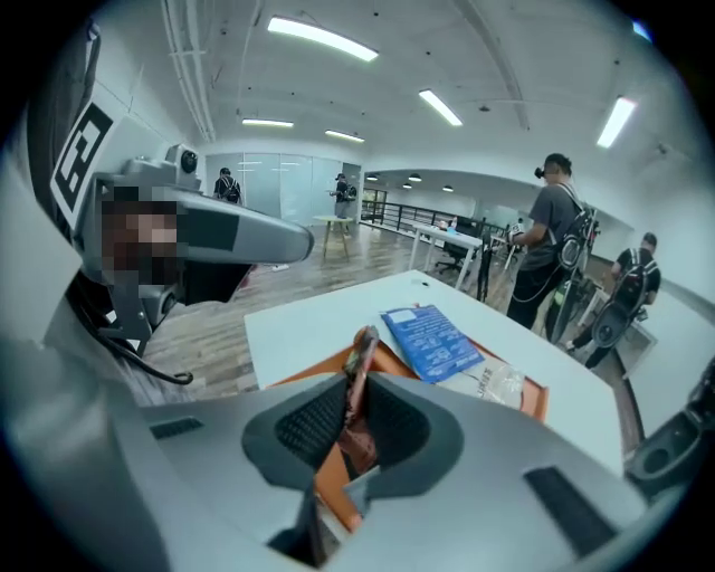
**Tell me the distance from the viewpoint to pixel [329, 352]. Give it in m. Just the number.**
0.274

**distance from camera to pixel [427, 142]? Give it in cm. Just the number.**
343.0

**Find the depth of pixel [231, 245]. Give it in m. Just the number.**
0.073

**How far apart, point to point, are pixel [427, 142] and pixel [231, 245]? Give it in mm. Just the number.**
5445

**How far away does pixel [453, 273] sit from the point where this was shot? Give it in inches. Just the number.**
108.5

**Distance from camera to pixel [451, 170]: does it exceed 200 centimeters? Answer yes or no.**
yes

